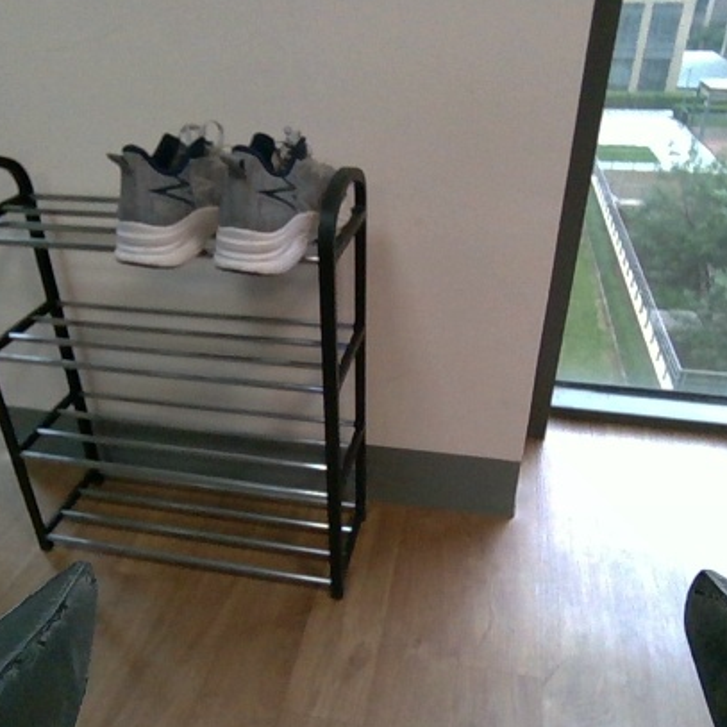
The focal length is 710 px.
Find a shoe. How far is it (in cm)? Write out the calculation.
Location: (275, 186)
Edges: (269, 272), (279, 145)
Apparent span = √((279 - 269)² + (272 - 145)²) = 127 px
True span ≈ 12.5 cm
Distance from the camera = focal length · true span / apparent span = 710 · 12.5 / 127 = 69.9 cm
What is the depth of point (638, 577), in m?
1.01
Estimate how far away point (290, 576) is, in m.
1.02
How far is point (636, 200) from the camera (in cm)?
116.6
